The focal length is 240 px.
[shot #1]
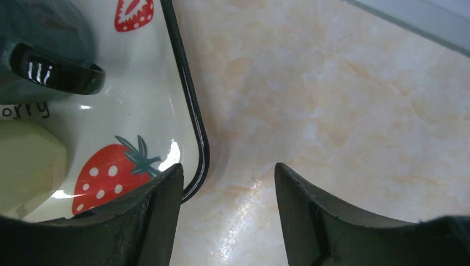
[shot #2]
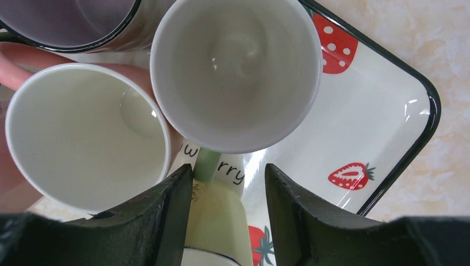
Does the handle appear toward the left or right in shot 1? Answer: left
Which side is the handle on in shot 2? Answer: left
